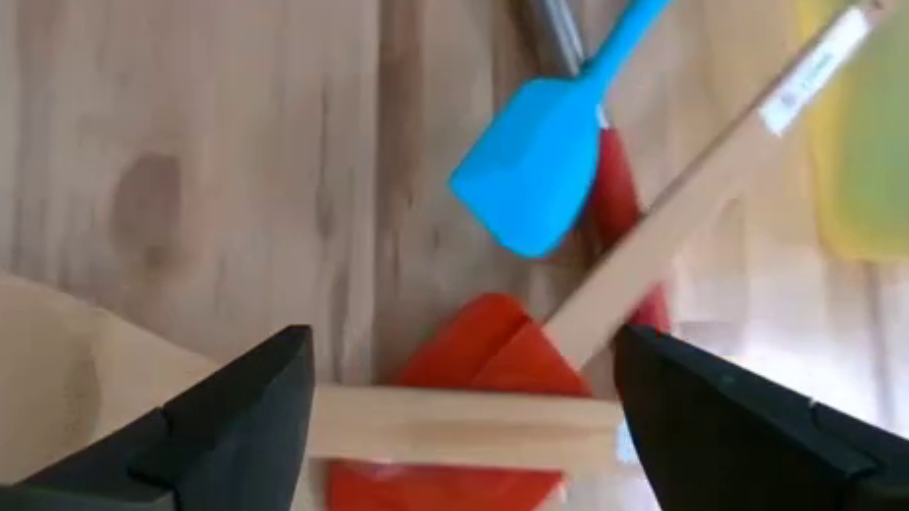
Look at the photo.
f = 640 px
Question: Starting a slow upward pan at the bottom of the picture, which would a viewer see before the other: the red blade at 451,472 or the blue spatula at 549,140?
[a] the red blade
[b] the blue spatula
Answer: [a]

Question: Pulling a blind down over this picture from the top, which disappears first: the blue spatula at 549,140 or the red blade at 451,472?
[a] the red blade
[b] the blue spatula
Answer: [b]

